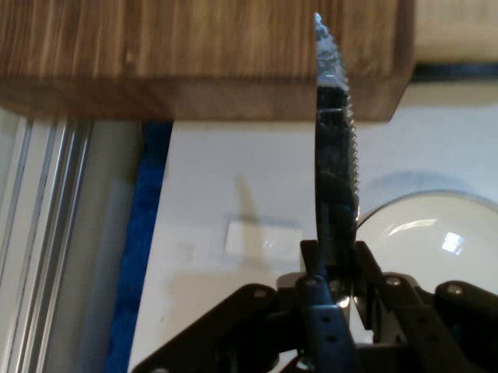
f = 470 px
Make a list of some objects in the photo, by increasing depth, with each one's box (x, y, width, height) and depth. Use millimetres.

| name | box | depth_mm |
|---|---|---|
| brown wooden block | [0, 0, 414, 120] | 365 |
| white plate | [357, 192, 141, 102] | 434 |
| blue cloth | [104, 122, 69, 251] | 724 |

